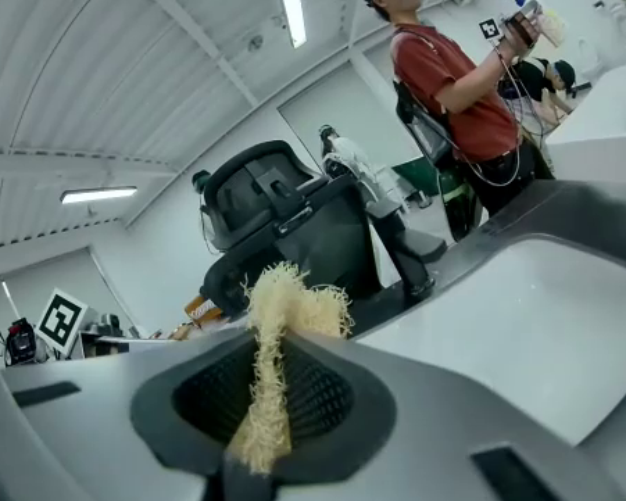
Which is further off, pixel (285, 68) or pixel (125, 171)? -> pixel (285, 68)
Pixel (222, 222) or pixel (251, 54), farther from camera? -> pixel (251, 54)
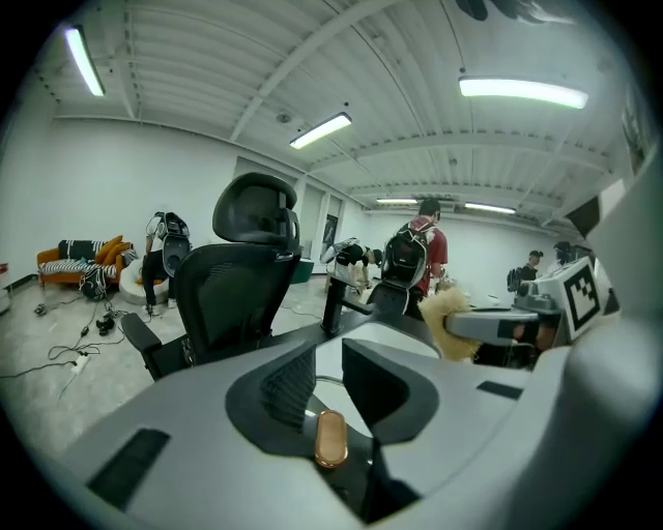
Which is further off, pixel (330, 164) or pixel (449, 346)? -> pixel (330, 164)
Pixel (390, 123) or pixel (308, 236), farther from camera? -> pixel (308, 236)
